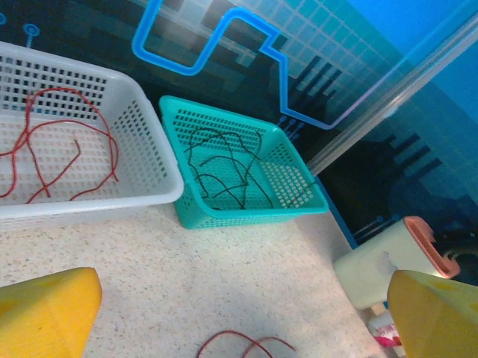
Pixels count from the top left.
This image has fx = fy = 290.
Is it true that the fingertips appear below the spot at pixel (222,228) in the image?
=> Yes.
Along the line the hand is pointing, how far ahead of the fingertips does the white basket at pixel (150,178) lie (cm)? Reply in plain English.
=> To be level with the white basket at pixel (150,178), the gripper must still advance 32.2 cm.
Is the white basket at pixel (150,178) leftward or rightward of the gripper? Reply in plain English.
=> Measured against the claw, the white basket at pixel (150,178) lies left.
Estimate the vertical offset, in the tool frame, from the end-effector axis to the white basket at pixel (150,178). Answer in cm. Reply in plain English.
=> The TCP, moving up or down in the gripper's own frame to center on the white basket at pixel (150,178), needs to go 12.7 cm down.
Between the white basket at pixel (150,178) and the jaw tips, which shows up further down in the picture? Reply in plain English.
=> The jaw tips are further down in the picture.
